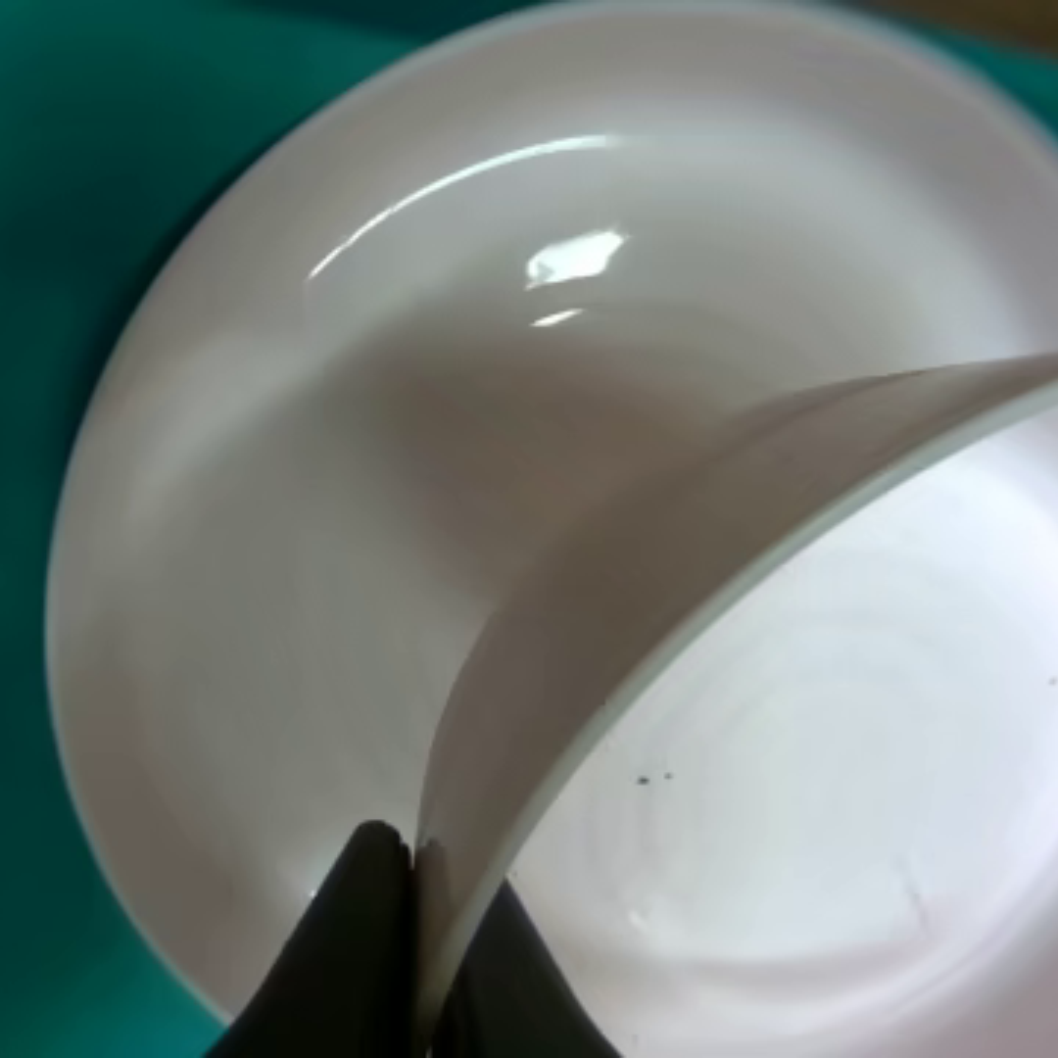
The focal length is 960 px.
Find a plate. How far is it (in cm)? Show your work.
Pixel: (648, 216)
Opposite edges: (58, 723), (950, 66)
Size in the image = √((950 − 58)² + (723 − 66)²) = 1108 px
Real size ≈ 17.4 cm
Depth = focal length × real size ÷ size in the image = 960 × 17.4 ÷ 1108 = 15.1 cm
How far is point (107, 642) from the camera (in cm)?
15.3
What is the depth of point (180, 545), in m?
0.152
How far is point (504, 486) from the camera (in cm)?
15.9
